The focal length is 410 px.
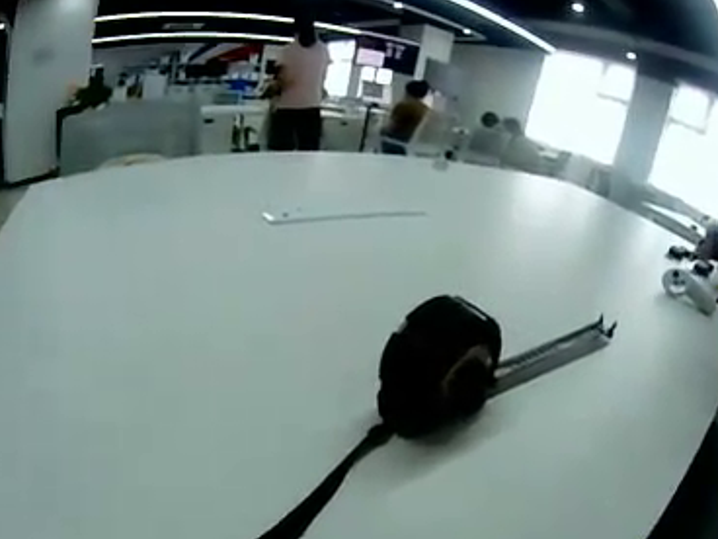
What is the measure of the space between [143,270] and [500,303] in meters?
0.418

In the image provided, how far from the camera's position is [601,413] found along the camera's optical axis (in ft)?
0.995

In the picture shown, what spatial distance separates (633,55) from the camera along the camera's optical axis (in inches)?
162.35

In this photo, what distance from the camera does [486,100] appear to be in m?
6.100

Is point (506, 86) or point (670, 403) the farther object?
point (506, 86)

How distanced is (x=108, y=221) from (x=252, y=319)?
0.385 meters

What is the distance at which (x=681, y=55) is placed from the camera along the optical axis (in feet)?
11.357

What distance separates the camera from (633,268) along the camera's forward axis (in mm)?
753

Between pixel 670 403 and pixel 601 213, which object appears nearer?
pixel 670 403

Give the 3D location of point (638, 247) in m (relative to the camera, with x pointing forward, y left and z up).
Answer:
(0.966, -0.765, 0.098)

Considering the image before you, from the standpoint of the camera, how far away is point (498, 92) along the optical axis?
5.919 m

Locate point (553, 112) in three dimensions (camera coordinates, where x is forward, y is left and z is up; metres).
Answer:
(5.245, -2.663, 2.401)

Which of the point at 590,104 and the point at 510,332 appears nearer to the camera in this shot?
the point at 510,332

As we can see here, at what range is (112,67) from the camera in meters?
4.692

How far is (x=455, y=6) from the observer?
5.067 meters

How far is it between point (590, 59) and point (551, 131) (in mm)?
1290

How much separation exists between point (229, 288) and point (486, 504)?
0.319 meters
